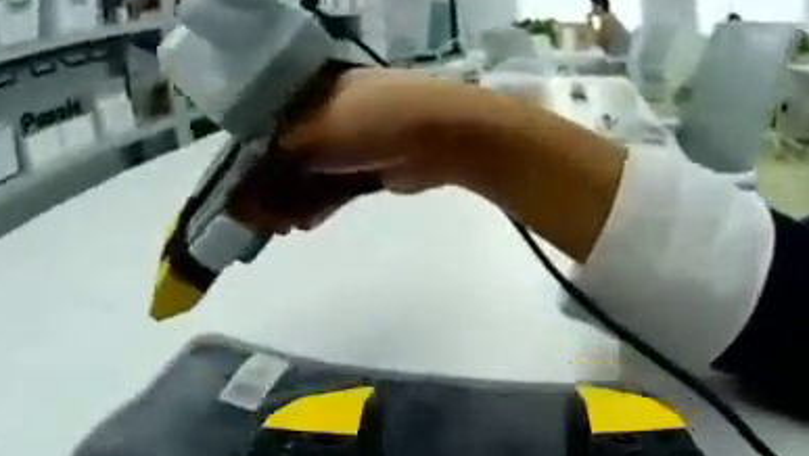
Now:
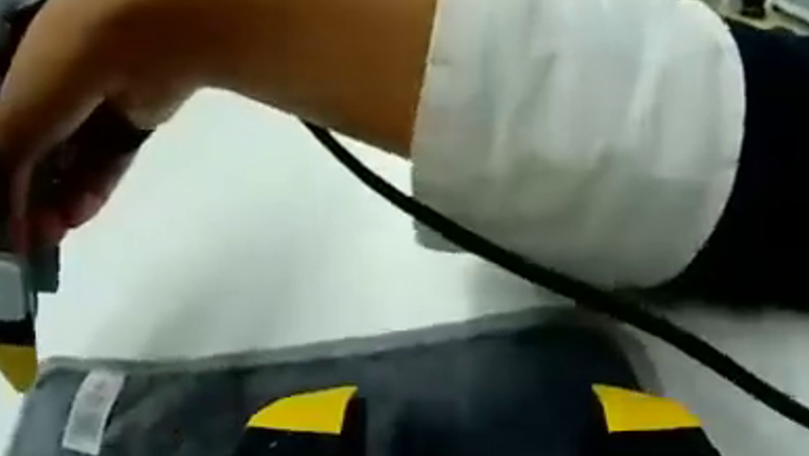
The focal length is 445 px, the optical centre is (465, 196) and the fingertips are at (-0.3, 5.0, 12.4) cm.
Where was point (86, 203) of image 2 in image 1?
[313, 216]
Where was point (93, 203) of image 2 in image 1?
[316, 218]
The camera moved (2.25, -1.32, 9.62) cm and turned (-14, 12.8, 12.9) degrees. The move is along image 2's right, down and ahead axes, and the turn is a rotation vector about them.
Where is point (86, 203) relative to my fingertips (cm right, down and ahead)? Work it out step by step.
Match in image 1: (313, 216)
Lens distortion: too large to triangulate
Estimated depth ~ 13.9 cm
Right of the camera ~ -16.3 cm
Down from the camera ~ 0.3 cm
Offset = (right, down, depth) - fingertips = (-16.3, 0.3, 13.9) - (-0.3, 5.0, 12.4) = (-16.0, -4.7, 1.5) cm
Is that point where the fingertips would close? no
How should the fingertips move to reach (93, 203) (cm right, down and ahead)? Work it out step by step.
Match in image 1: (316, 218)
Lens distortion: too large to triangulate
Estimated depth ~ 14.2 cm
Right of the camera ~ -16.1 cm
Down from the camera ~ 0.3 cm
Offset = (right, down, depth) - fingertips = (-16.1, 0.3, 14.2) - (-0.3, 5.0, 12.4) = (-15.8, -4.7, 1.8) cm
Is that point where the fingertips would close? no
